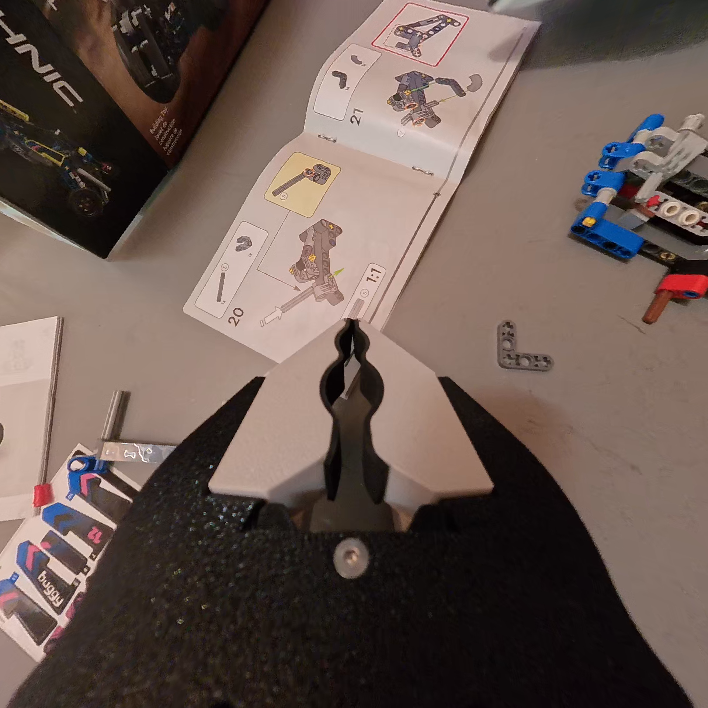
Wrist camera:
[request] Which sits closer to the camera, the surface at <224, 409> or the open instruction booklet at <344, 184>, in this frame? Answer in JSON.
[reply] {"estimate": "surface at <224, 409>"}
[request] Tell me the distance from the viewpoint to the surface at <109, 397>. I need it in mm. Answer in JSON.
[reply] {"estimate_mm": 157}
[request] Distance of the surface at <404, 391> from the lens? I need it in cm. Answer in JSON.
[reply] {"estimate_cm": 9}
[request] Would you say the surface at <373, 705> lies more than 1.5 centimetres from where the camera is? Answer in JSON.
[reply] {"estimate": true}
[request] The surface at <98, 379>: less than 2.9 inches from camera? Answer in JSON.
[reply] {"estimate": false}
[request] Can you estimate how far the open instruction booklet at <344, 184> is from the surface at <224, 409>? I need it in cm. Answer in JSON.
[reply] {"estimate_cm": 14}
